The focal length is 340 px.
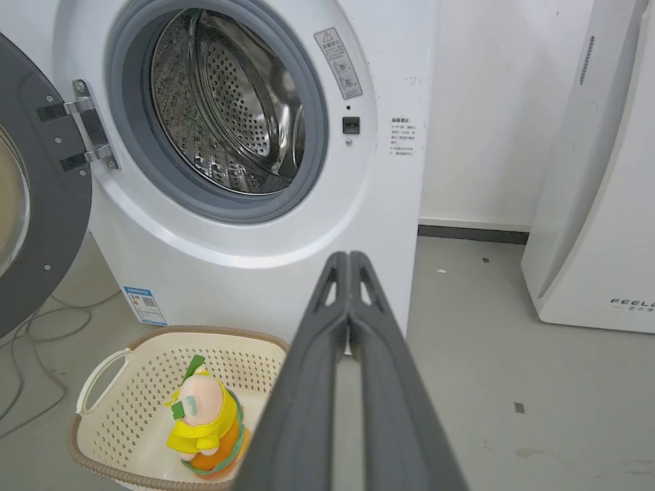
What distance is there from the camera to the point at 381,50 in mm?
364

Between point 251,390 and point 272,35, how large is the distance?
0.581 meters

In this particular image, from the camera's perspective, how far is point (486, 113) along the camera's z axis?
0.817m

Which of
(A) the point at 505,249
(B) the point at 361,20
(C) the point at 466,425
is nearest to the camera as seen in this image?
(B) the point at 361,20

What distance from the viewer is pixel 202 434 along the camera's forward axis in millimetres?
474

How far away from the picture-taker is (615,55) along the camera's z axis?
0.461 m

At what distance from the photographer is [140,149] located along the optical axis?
54.0 centimetres

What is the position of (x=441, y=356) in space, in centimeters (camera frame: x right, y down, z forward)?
(23.8, 23.3, 69.4)

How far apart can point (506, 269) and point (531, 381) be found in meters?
0.354

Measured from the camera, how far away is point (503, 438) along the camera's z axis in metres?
0.548

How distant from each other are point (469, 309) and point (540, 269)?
0.594 feet

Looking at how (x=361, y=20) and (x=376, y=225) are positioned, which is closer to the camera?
(x=361, y=20)

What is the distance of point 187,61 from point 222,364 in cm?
69.3

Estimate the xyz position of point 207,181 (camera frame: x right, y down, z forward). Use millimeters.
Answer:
(-226, -121, 640)

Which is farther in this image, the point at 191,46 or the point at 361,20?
the point at 191,46

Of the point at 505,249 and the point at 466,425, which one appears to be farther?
the point at 505,249

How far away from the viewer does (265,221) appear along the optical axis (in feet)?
1.845

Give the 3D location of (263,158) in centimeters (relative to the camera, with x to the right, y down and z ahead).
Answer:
(-17.5, -23.6, 91.1)

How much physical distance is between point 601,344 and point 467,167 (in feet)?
1.714

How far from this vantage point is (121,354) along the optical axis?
1.815ft

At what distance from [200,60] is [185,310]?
592mm

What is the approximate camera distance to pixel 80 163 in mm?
518

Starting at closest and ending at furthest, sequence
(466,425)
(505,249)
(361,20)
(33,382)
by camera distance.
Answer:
(361,20), (466,425), (33,382), (505,249)
